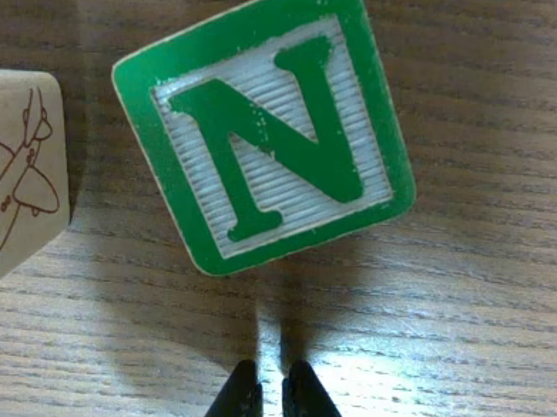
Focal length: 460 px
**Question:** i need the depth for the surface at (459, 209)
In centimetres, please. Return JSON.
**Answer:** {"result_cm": 9.0}

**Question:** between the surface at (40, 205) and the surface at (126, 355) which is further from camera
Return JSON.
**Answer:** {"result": "surface at (126, 355)"}

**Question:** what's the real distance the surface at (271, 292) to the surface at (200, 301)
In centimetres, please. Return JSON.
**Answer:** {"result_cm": 1.5}

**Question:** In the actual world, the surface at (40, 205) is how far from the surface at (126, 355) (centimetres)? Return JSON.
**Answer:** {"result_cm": 4.0}

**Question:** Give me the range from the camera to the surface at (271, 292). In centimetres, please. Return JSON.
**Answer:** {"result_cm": 9.5}

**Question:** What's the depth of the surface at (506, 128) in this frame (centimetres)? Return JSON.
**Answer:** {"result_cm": 8.6}

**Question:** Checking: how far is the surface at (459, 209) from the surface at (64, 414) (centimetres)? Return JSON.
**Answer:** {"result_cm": 9.8}

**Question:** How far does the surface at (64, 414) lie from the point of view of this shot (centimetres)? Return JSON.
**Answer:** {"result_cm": 10.4}

